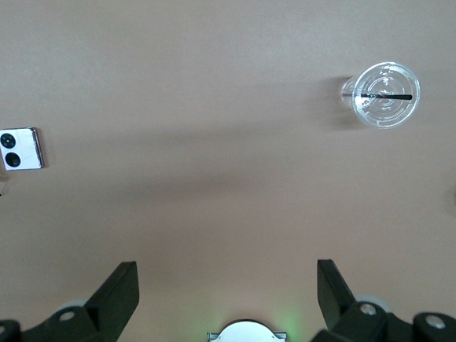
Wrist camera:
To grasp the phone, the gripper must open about three inches.
